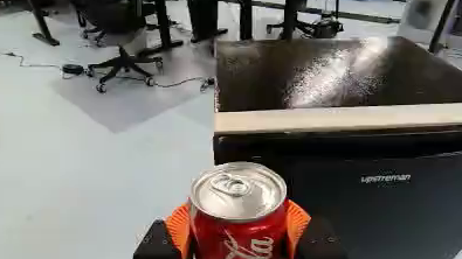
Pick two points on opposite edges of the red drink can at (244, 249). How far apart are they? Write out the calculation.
Physical size: about 4.6 cm
Endpoints: (198, 249), (280, 249)
Size in pixels = 280 - 198 = 82 px
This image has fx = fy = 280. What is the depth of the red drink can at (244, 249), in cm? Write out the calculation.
Distance from the camera = focal length * physical size / size in pixels = 280 * 4.6 / 82 = 15.7 cm
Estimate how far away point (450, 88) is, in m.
0.468
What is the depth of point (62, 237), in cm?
118.2
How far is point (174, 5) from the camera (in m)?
4.787
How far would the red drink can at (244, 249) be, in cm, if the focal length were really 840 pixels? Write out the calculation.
Distance from the camera = focal length * physical size / size in pixels = 840 * 4.6 / 82 = 47.1 cm
